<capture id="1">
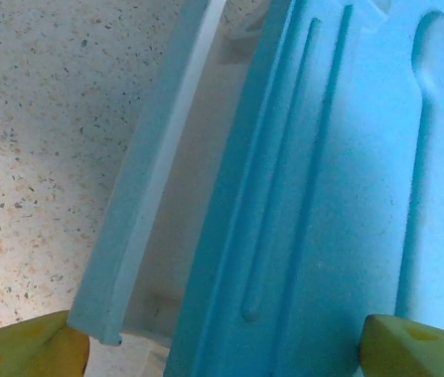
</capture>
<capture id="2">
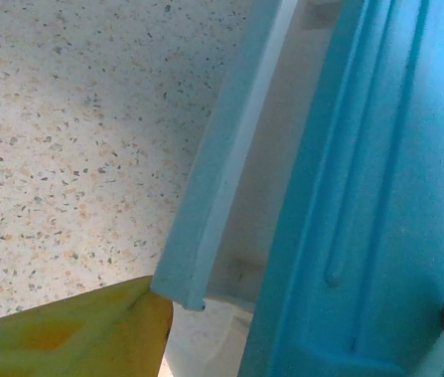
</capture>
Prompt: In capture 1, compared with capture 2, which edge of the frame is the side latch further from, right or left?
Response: Right

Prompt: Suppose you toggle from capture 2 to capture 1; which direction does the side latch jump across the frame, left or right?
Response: Left

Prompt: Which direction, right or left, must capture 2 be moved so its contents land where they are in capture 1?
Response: Left

